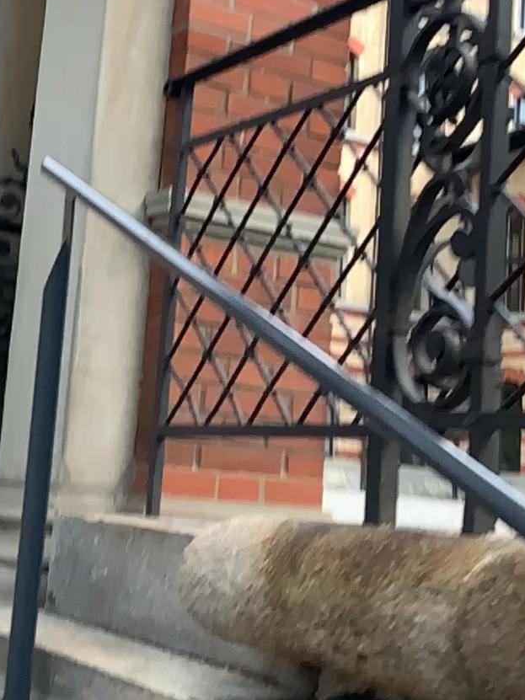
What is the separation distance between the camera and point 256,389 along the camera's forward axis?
3054 millimetres

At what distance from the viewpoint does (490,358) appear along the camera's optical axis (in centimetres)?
191

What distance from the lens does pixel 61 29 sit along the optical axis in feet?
11.5

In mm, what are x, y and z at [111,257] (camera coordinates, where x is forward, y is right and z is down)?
(3195, -361, -221)

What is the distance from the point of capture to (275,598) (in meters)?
1.91

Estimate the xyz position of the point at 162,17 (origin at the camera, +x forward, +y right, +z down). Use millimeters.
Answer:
(3350, -253, -843)

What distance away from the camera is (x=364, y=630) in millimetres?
1714

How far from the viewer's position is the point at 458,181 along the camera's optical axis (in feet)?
6.64

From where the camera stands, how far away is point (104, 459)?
324 cm

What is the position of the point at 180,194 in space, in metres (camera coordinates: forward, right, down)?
(3.18, -0.19, -0.37)

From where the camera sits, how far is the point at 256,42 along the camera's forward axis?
274cm

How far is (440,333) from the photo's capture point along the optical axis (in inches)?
80.9
